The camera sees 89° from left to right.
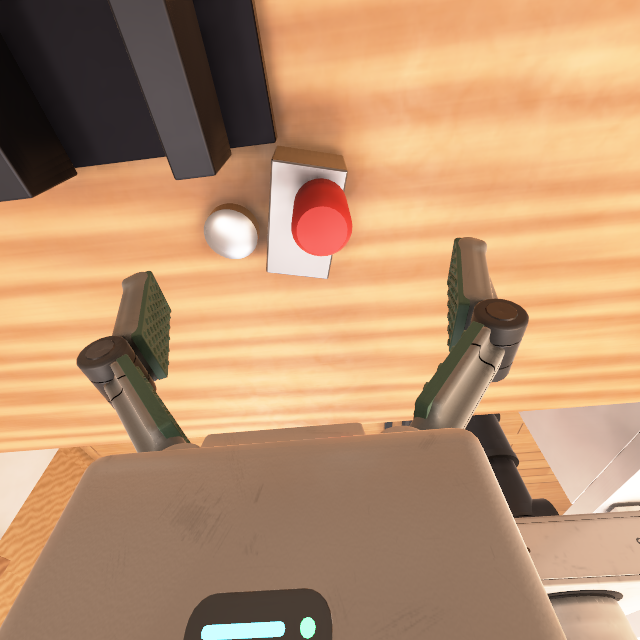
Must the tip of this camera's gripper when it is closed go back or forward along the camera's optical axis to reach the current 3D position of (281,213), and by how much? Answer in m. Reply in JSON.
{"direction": "forward", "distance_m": 0.114}

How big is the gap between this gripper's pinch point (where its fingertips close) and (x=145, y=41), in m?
0.16

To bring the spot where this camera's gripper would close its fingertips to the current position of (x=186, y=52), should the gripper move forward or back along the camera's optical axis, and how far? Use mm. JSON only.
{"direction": "forward", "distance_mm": 35}

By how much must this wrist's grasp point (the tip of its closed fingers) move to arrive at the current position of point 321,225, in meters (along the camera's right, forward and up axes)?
(0.009, 0.069, 0.045)

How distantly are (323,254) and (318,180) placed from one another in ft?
0.20

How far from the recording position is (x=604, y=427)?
32.20 inches

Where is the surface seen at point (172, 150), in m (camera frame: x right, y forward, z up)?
(-0.097, 0.214, 0.112)

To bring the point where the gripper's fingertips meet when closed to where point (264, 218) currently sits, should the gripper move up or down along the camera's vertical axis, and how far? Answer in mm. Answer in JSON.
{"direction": "up", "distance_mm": 80}

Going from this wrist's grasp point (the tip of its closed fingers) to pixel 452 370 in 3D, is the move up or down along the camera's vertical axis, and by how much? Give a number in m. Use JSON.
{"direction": "down", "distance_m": 0.035}

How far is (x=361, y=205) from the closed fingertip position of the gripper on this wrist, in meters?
0.19

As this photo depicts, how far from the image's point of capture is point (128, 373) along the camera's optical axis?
10.1 cm

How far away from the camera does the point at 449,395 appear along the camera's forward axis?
8.3 centimetres

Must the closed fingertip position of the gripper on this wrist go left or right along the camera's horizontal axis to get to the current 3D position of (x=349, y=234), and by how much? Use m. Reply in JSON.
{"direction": "right", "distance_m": 0.029}

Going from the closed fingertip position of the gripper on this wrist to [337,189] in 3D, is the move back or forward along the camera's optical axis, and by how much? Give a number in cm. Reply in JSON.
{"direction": "forward", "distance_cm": 8.8}

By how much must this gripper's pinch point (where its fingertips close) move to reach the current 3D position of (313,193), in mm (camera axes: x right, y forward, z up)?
(4, 71, 68)

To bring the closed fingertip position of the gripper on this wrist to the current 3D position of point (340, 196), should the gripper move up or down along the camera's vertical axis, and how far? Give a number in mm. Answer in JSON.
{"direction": "up", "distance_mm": 69}

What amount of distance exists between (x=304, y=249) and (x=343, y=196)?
0.05m

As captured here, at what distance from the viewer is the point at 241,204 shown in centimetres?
31.5

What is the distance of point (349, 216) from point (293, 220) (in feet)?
0.13

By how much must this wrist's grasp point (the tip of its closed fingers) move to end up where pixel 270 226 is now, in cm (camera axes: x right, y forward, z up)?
(-3.4, 12.1, 5.9)
